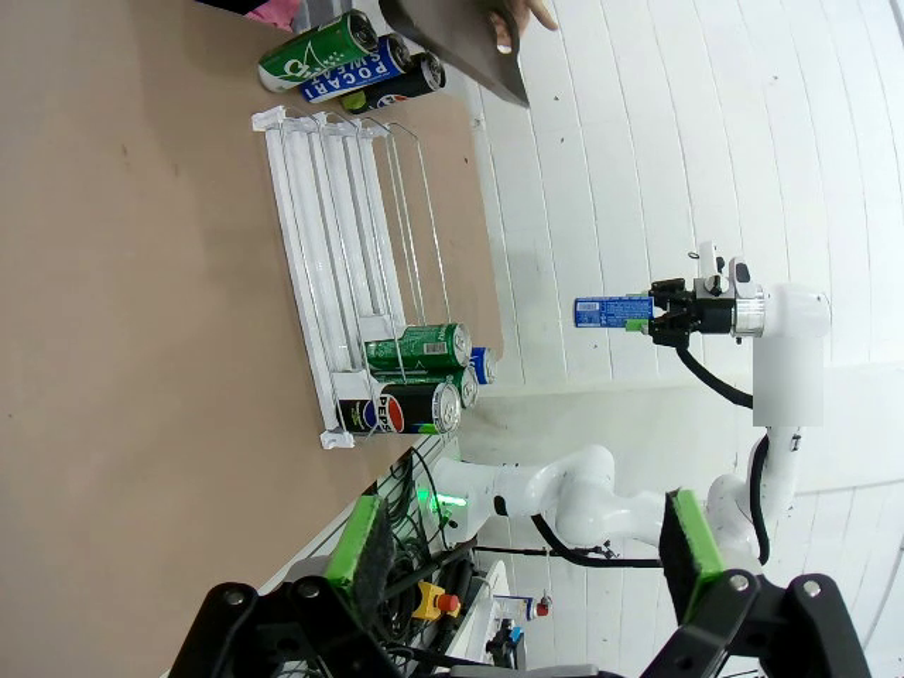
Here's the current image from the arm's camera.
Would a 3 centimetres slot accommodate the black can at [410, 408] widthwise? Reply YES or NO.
NO.
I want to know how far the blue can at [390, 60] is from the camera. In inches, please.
21.1 inches.
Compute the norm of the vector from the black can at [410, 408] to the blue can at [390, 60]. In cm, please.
40.2 centimetres.
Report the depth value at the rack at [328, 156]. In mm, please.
589 millimetres.
